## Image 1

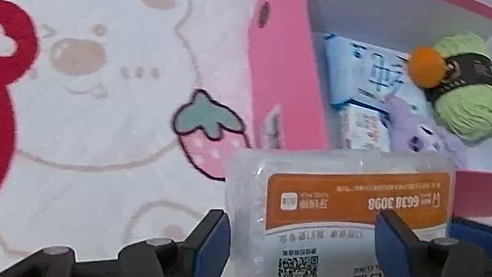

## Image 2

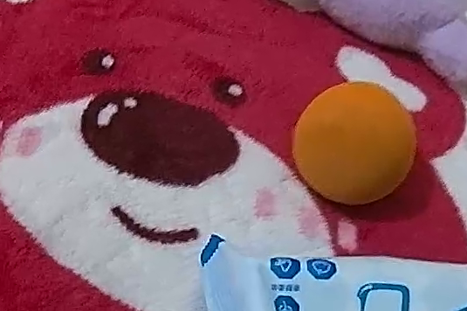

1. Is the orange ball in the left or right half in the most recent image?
Right.
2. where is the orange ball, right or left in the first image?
Right.
